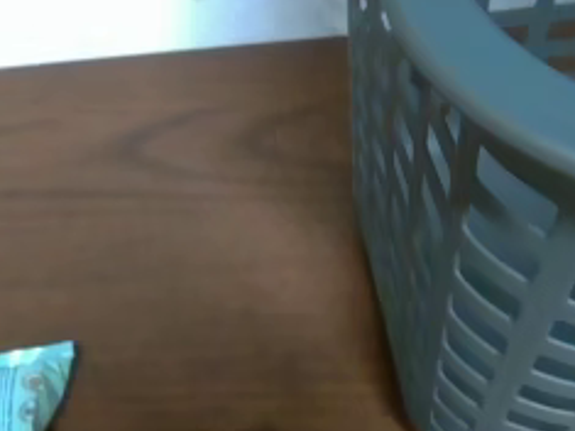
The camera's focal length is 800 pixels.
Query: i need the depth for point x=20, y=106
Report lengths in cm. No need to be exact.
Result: 57 centimetres
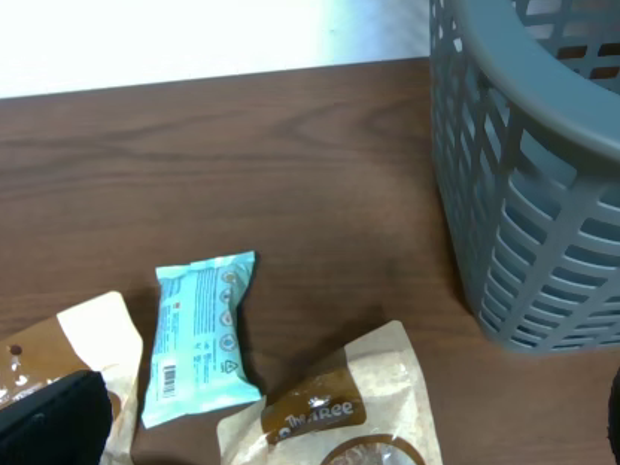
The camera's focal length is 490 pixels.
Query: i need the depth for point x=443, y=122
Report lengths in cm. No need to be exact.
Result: 34 centimetres
